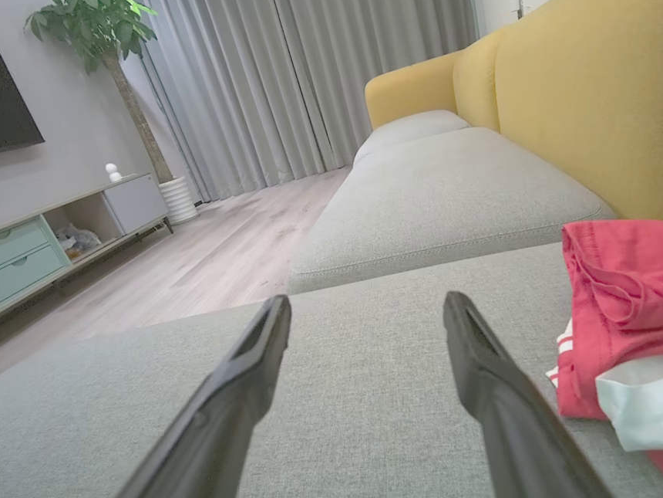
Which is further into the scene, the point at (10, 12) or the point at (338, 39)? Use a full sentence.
Comparing how far the point at (10, 12) and the point at (338, 39) are from the camera, the farther is the point at (338, 39).
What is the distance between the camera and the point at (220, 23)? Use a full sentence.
The photo places the point at (220, 23) at a depth of 3.48 meters.
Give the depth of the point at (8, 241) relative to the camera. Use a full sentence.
The distance from the camera to the point at (8, 241) is 1.96 meters.
